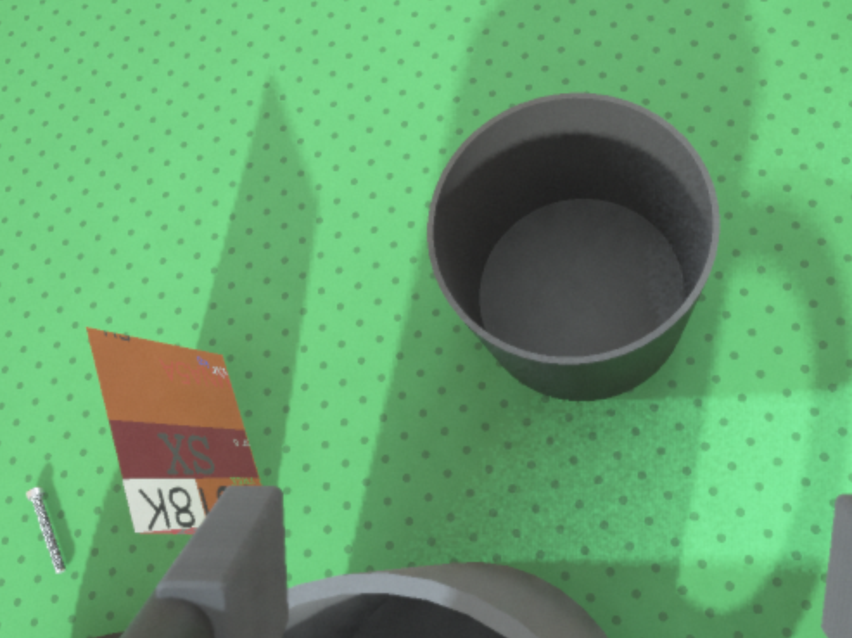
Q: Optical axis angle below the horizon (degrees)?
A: About 70 deg.
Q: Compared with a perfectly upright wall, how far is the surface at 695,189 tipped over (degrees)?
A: About 2 deg.
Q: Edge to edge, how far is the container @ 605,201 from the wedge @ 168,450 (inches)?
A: About 3.1 inches.
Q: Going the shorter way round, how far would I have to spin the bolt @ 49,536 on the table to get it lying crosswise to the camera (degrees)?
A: About 62 deg.
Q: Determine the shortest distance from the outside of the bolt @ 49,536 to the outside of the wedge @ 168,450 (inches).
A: About 2.0 inches.
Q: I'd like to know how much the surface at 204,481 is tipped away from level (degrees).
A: About 78 deg.
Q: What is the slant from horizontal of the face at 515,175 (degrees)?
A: About 88 deg.
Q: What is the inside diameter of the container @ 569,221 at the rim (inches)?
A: About 2.5 inches.
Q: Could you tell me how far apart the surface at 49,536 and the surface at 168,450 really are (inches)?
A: About 2.6 inches.
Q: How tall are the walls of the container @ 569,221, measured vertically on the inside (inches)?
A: About 2.1 inches.
